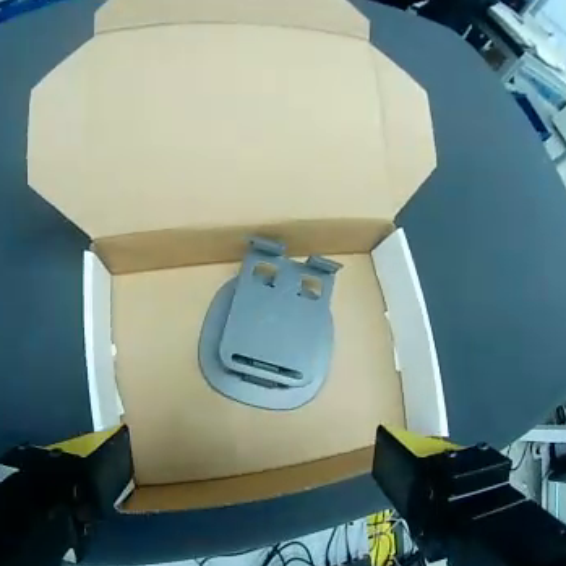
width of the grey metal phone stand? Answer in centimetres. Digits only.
8.2
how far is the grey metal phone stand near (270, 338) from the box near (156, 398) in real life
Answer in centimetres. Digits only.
8.0
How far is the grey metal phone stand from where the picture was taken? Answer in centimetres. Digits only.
20.6
